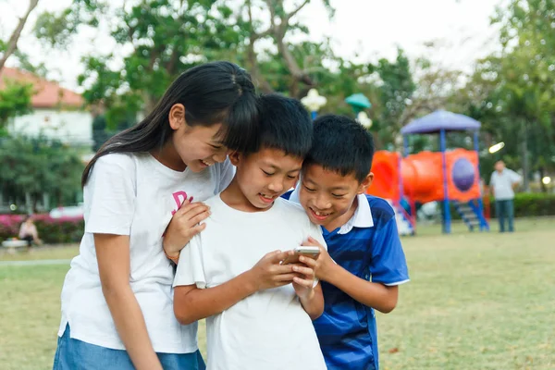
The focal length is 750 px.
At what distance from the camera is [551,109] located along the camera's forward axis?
25.5 meters

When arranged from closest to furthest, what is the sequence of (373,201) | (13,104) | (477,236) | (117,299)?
(117,299) → (373,201) → (477,236) → (13,104)

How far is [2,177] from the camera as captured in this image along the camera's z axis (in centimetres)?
2905

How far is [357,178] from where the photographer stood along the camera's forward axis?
2.09m

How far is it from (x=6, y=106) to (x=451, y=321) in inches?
960

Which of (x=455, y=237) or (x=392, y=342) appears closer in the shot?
(x=392, y=342)

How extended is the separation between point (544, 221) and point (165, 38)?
12.1 metres

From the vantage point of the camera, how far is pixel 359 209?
7.07 feet

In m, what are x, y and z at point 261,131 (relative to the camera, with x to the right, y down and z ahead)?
(-0.04, -0.14, 1.95)

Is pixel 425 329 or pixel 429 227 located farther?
pixel 429 227

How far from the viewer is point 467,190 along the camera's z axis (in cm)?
1756

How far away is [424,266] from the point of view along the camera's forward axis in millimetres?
9727

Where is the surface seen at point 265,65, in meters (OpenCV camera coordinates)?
(-0.35, -3.59, 22.34)

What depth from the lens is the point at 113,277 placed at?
1.86m

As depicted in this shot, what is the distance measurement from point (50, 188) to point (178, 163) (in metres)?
29.2

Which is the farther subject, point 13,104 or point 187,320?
point 13,104

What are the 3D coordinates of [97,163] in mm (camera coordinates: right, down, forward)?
(-471, -57, 1954)

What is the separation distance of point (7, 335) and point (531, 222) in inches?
714

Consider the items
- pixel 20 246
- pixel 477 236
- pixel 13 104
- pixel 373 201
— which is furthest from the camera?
pixel 13 104

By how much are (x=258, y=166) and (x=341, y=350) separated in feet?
2.07

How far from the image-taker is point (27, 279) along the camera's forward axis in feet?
34.2

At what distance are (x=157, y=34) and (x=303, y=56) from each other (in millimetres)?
3923

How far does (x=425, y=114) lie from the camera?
99.3 ft
